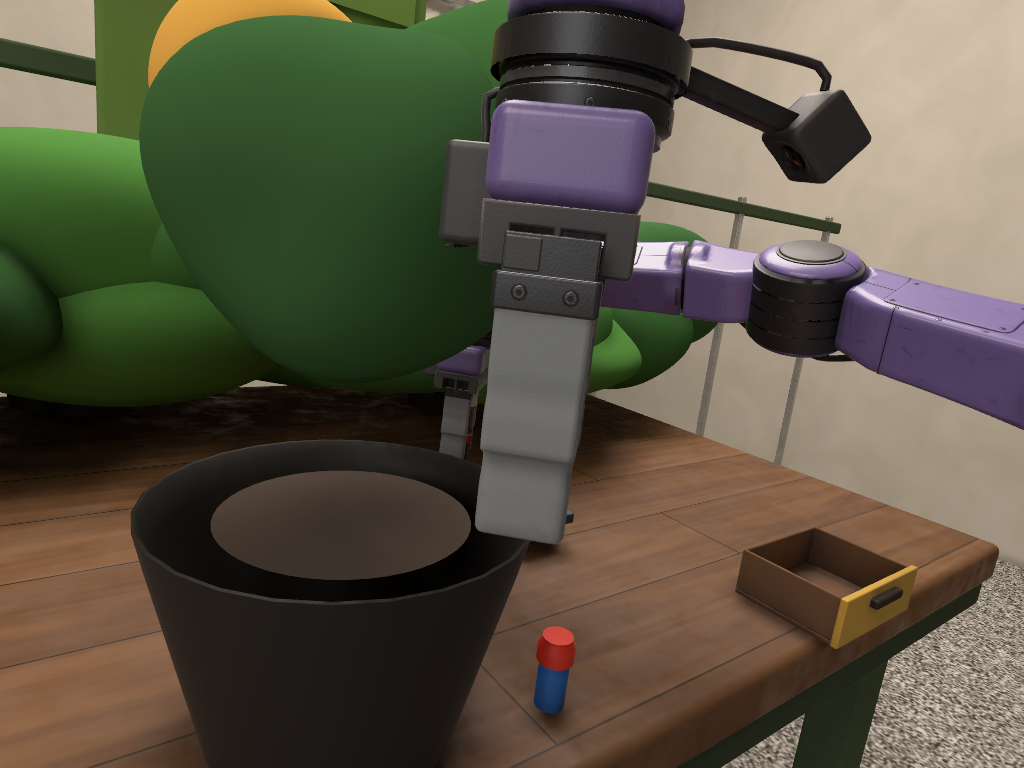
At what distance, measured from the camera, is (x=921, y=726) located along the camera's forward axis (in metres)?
1.879

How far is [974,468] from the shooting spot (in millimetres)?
3225

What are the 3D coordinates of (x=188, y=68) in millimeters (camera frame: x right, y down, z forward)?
(-159, -155, 317)

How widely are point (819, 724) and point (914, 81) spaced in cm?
352.1

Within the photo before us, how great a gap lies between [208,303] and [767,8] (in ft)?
14.223

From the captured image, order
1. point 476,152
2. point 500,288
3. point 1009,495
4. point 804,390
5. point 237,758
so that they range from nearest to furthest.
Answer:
point 500,288 < point 476,152 < point 237,758 < point 1009,495 < point 804,390

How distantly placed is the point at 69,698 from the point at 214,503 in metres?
0.176

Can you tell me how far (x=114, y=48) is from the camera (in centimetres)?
121.9

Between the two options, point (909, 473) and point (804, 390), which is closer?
point (909, 473)

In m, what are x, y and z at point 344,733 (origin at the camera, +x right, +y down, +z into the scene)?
(-0.099, 0.207, 0.383)

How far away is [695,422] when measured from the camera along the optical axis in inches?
180.04

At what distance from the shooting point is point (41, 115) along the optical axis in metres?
2.968

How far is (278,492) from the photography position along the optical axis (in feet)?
1.619

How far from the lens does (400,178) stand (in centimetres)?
31.5

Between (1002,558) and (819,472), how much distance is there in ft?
3.148

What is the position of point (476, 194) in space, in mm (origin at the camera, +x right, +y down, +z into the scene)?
(-13, -67, 229)

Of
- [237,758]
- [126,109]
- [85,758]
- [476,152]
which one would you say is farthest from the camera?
[126,109]

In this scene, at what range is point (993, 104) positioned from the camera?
310.5 cm

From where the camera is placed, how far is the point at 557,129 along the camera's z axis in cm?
19.0

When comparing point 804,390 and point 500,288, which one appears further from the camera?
point 804,390

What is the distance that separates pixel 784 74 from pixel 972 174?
1.297 m

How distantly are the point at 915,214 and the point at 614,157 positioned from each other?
12.846 feet

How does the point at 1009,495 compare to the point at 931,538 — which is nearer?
the point at 931,538
